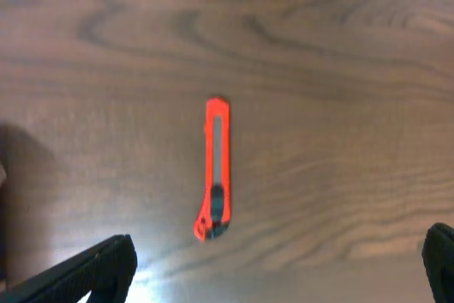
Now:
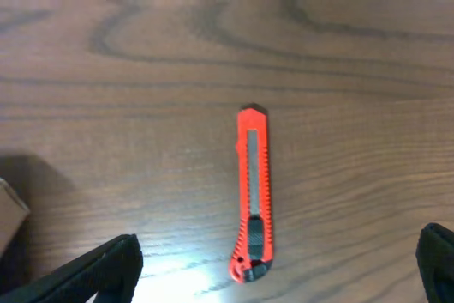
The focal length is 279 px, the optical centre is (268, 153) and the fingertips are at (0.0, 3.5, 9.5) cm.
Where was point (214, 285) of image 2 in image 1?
[180, 243]
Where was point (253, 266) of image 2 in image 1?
[214, 226]
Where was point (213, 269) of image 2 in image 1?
[179, 229]
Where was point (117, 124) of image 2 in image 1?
[100, 104]
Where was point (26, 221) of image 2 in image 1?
[3, 185]
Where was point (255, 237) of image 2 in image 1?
[216, 202]
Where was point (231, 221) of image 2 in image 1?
[197, 189]
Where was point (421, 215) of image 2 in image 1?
[345, 189]
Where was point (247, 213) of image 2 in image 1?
[211, 183]
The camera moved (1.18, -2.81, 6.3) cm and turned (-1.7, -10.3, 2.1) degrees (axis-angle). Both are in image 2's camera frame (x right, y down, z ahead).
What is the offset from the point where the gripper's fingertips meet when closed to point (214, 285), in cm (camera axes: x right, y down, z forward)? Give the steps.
Same point in image 1: (180, 243)
Lens distortion: small
Corrected for the turn = (180, 243) rotated by (1.7, 10.3, -2.1) degrees = (236, 233)
Parallax in y = 233 − 285 = -52 px
Pixels from centre = 233 − 153 = 80 px
Depth = (focal length × move down − pixels from centre × move ahead) / parallax = (279 × (-2.81) − 80 × 6.3) / (-52) = (-783.99 − 504) / (-52) = -1287.99 / (-52) = 24.8 cm
Right of the camera = (x − centre x) × depth / focal length = (214 − 268) × 24.8 / 279 = -4.8 cm
Down from the camera = (y − centre y) × depth / focal length = (285 − 153) × 24.8 / 279 = 11.7 cm
From the fingertips = (right, down, depth) − fingertips = (-4.8, 11.7, 24.8) − (0.0, 3.5, 9.5) = (-4.8, 8.2, 15.3) cm
Between the fingers? no
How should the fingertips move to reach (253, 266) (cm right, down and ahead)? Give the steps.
Same point in image 1: (214, 226)
Lens distortion: small
Corrected for the turn = (214, 226) rotated by (1.7, 10.3, -2.1) degrees = (267, 217)
Parallax in y = 217 − 266 = -49 px
Pixels from centre = 217 − 153 = 64 px
Depth = (focal length × move down − pixels from centre × move ahead) / parallax = (279 × (-2.81) − 64 × 6.3) / (-49) = (-783.99 − 403.2) / (-49) = -1187.19 / (-49) = 24.2 cm
Right of the camera = (x − centre x) × depth / focal length = (253 − 268) × 24.2 / 279 = -1.3 cm
Down from the camera = (y − centre y) × depth / focal length = (266 − 153) × 24.2 / 279 = 9.8 cm
From the fingertips = (right, down, depth) − fingertips = (-1.3, 9.8, 24.2) − (0.0, 3.5, 9.5) = (-1.3, 6.3, 14.7) cm
Between the fingers? no
